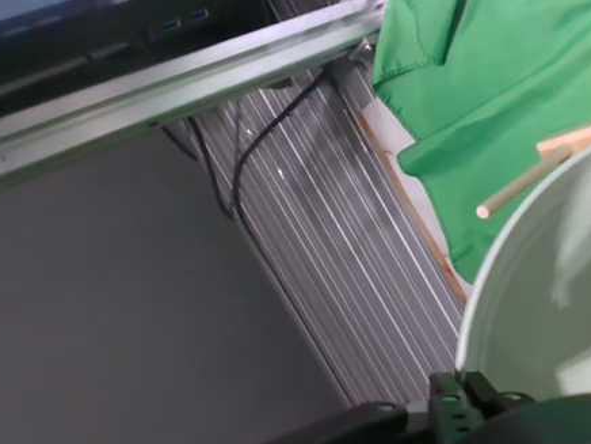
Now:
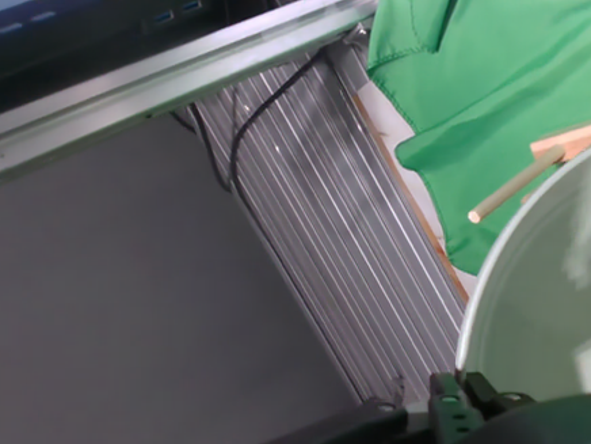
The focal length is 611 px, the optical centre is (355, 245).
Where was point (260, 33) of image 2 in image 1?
[266, 45]
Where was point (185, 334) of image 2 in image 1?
[185, 367]
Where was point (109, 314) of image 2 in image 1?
[107, 346]
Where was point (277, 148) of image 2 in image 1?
[280, 172]
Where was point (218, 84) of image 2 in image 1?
[225, 95]
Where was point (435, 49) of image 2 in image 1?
[441, 62]
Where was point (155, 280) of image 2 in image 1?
[155, 311]
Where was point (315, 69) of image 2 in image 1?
[319, 91]
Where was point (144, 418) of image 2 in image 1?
out of view
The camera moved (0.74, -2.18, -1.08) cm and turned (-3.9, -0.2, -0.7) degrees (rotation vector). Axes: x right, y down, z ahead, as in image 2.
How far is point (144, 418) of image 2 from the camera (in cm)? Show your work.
In image 1: out of view, so can't triangulate
Estimated depth: about 93.1 cm
